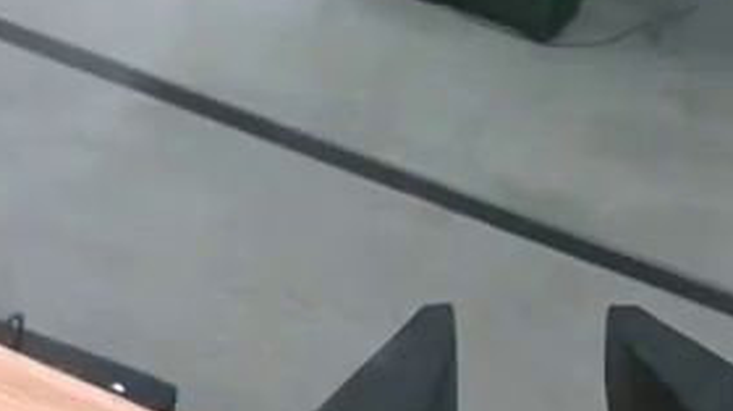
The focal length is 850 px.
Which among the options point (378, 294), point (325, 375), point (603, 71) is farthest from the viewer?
point (603, 71)

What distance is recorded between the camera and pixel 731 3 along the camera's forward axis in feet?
10.030

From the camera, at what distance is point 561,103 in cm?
225.6

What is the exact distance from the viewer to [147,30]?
6.903ft

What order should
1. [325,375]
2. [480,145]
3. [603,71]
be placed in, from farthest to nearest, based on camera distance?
1. [603,71]
2. [480,145]
3. [325,375]

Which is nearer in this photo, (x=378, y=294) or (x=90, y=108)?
(x=378, y=294)

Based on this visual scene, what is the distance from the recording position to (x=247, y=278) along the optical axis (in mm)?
1566

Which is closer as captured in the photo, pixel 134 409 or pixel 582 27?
pixel 134 409

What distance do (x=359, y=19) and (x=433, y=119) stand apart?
1.533 ft

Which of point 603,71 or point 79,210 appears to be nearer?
point 79,210

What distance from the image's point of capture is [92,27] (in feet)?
6.776

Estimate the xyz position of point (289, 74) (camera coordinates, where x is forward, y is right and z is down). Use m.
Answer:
(2.083, -0.181, -0.318)

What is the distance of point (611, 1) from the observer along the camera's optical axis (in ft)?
9.348

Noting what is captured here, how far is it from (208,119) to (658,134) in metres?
1.179

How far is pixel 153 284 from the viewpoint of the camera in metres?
1.512

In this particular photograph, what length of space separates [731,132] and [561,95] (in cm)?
51.7

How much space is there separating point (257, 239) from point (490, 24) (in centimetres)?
123.0

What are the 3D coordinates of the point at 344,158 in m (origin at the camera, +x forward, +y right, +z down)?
(1.888, -0.043, -0.105)

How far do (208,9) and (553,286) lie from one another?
1.165m

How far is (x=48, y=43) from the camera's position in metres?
1.981

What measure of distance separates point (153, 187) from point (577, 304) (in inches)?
34.16

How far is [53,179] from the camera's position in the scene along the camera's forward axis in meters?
1.662

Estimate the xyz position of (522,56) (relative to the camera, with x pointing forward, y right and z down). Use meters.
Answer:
(2.402, 0.451, -0.429)
